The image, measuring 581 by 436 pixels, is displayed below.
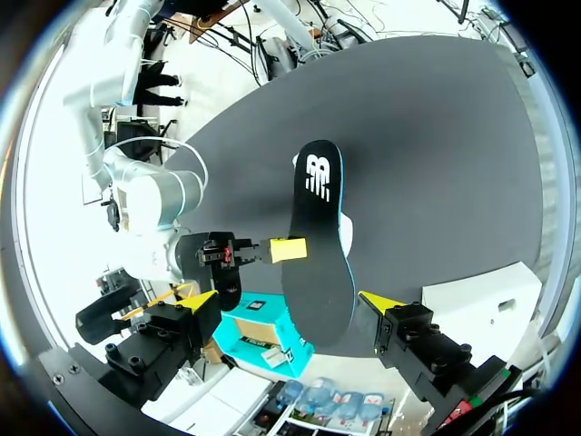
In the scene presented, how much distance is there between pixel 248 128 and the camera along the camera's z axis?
54.1 cm

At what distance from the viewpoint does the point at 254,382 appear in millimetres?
2251

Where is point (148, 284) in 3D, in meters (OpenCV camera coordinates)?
(-2.260, 0.999, 2.361)

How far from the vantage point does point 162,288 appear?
2.580 metres

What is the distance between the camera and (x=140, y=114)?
2.268 metres

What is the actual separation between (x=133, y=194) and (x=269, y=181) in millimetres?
371

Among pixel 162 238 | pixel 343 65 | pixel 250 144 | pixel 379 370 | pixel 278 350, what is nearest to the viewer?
pixel 162 238

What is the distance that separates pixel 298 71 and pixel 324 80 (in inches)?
3.50

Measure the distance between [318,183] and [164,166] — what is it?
95.3 centimetres

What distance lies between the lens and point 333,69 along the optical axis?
1.236 feet

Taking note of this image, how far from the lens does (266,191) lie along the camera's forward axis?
564 millimetres

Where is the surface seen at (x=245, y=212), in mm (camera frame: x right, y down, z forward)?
(-143, -35, 623)

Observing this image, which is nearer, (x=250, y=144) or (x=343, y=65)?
(x=343, y=65)

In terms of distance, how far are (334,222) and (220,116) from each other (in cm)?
60.9

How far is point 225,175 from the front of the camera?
62.9 centimetres

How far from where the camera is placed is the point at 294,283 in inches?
8.92

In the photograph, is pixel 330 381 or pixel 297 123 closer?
pixel 297 123

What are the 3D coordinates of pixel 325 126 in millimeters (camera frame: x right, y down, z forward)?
(92, -242, 436)

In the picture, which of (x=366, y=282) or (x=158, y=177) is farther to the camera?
(x=366, y=282)

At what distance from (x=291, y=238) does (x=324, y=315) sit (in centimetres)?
10.3

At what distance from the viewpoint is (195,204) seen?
15.35 inches

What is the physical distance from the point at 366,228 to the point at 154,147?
2283mm

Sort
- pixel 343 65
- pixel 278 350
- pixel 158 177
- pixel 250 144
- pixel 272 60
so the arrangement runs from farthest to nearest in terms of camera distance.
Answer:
1. pixel 272 60
2. pixel 278 350
3. pixel 250 144
4. pixel 343 65
5. pixel 158 177
